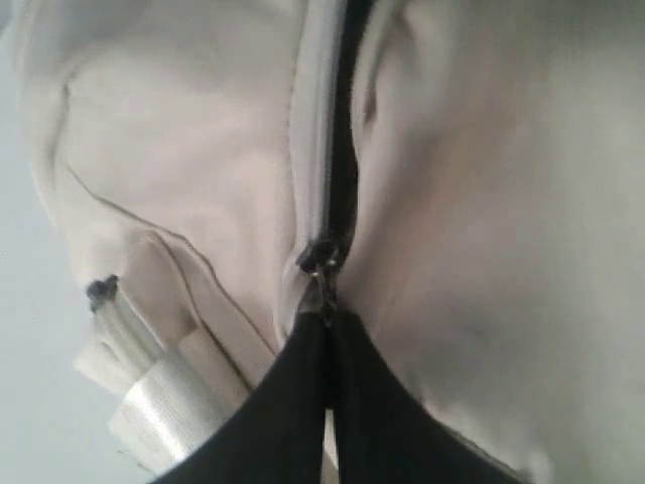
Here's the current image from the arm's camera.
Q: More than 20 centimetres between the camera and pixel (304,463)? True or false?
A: False.
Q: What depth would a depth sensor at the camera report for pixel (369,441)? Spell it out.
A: Seven centimetres.
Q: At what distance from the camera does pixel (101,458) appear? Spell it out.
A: Thirty-two centimetres.
